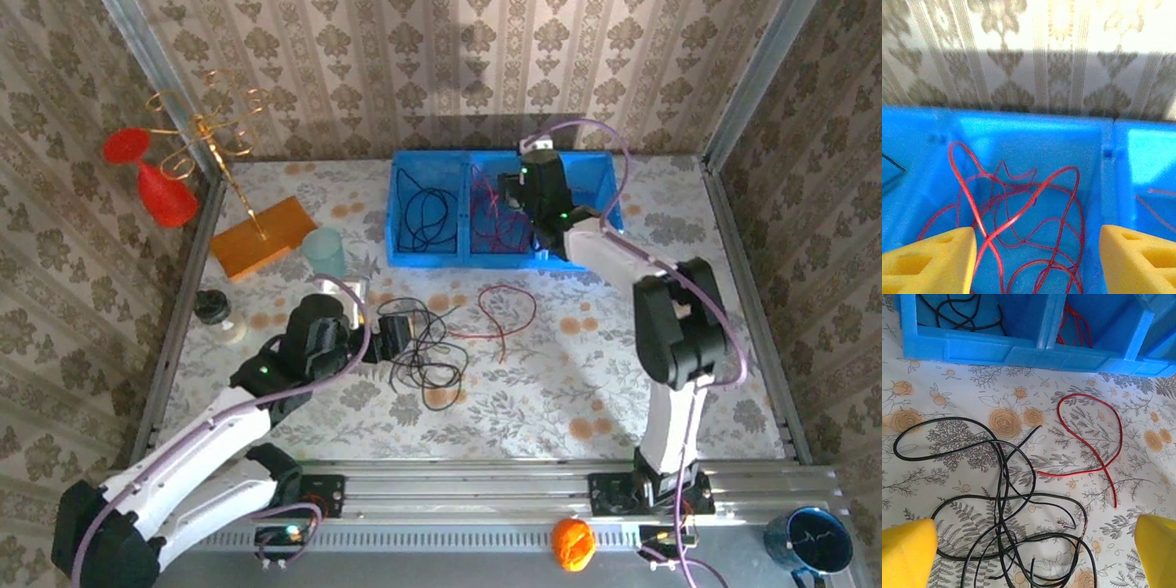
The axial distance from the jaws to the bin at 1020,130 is 13.9 cm.
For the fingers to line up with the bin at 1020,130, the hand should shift 1.3 cm left.
